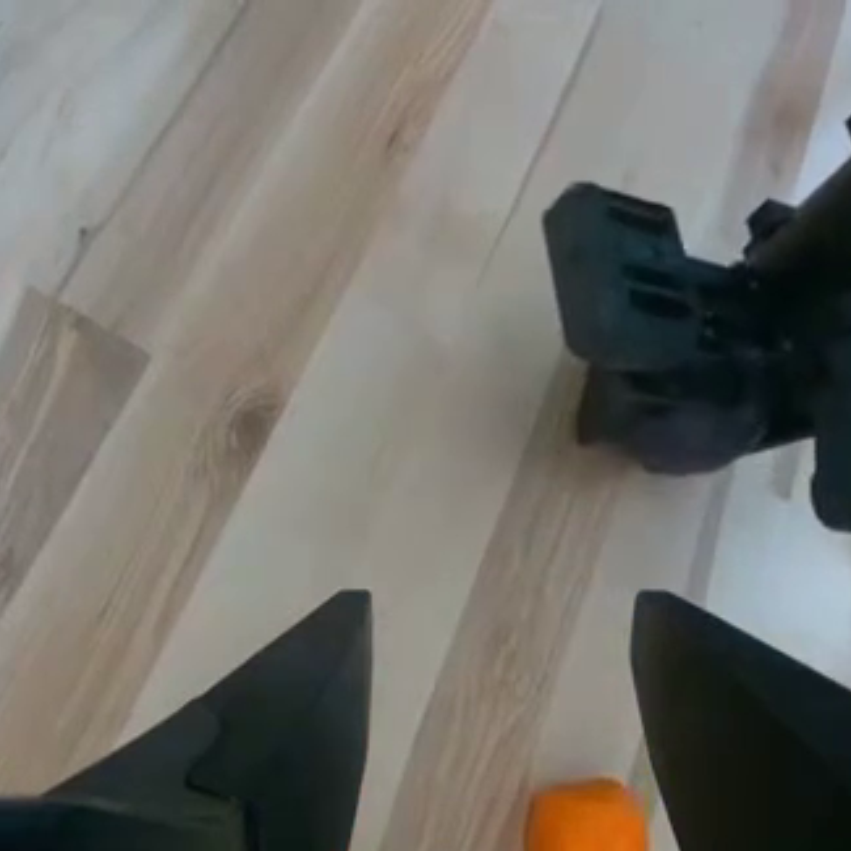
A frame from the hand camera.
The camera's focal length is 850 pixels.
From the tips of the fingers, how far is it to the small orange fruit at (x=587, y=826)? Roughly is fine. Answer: 19 cm
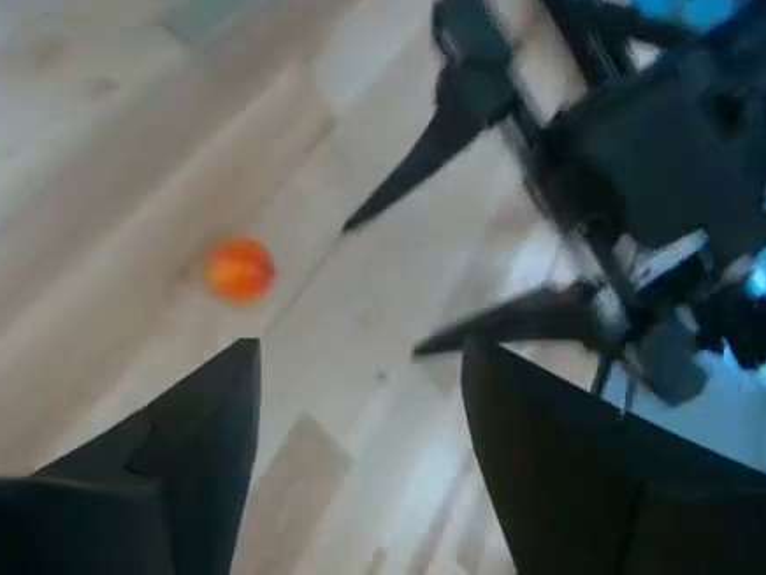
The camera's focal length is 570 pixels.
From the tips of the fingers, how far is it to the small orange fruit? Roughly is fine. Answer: 17 cm
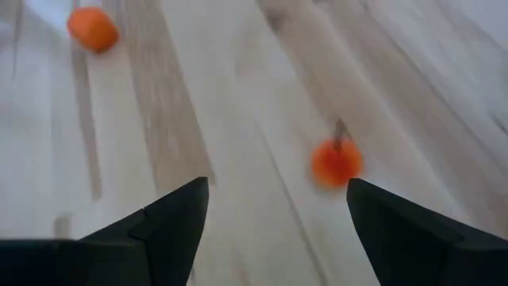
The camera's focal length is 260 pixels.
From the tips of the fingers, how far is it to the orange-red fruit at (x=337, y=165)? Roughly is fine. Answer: 7 cm
